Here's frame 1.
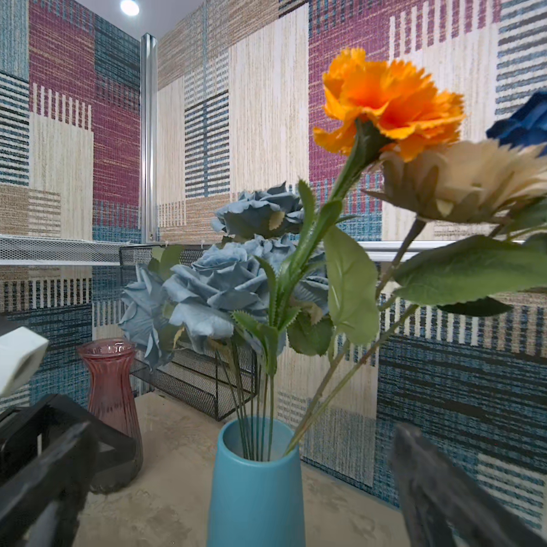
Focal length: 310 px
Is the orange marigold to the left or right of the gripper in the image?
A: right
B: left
A
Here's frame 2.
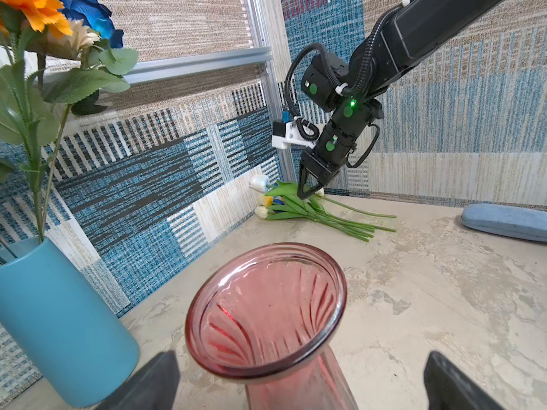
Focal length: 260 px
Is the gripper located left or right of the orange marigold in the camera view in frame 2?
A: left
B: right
B
